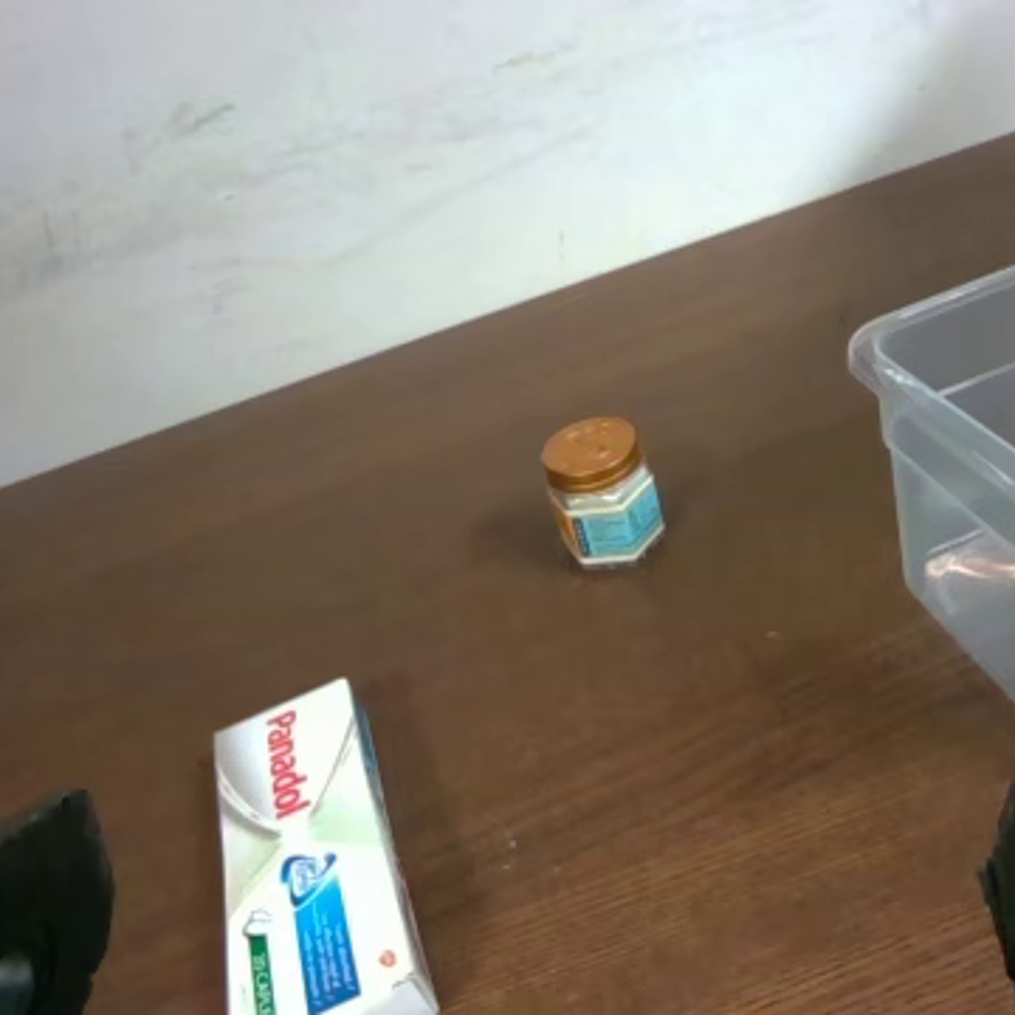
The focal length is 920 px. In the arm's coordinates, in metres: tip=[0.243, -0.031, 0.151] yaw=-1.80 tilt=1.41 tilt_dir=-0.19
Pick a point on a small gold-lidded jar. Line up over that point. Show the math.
Small gold-lidded jar: pixel (599, 494)
Going straight down, the gripper lands: below the image
Error right in the image ≈ -0.015 m
Error up in the image ≈ 0.240 m
Image right, in the arm's axes = (cos(yaw), sin(yaw)) = (cos(-1.80), sin(-1.80)) = (-0.227, -0.974)
Image up, in the arm's axes = (-sin(yaw), cos(yaw)) = (0.974, -0.227)
Move = error right × image right + error up × image up = -0.015 × (-0.227, -0.974) + 0.240 × (0.974, -0.227) = (0.237, -0.040) m
New position = tip + move = (0.243, -0.031) + (0.237, -0.040) = (0.480, -0.071) m
Length of the move = √(0.237² + (-0.040)²) = 0.240 m
Lined up already (within 0.02 m)? 0.240 ≥ 0.02, so no
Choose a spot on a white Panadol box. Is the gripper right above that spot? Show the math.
White Panadol box: pixel (311, 864)
Going straight down, the gripper lands: below the image
Error right in the image ≈ -0.108 m
Error up in the image ≈ 0.099 m
Image right, in the arm's axes = (cos(yaw), sin(yaw)) = (cos(-1.80), sin(-1.80)) = (-0.227, -0.974)
Image up, in the arm's axes = (-sin(yaw), cos(yaw)) = (0.974, -0.227)
Move = error right × image right + error up × image up = -0.108 × (-0.227, -0.974) + 0.099 × (0.974, -0.227) = (0.121, 0.083) m
New position = tip + move = (0.243, -0.031) + (0.121, 0.083) = (0.364, 0.052) m
Length of the move = √(0.121² + 0.083²) = 0.147 m
Lined up (within 0.02 m)? 0.147 ≥ 0.02, so no
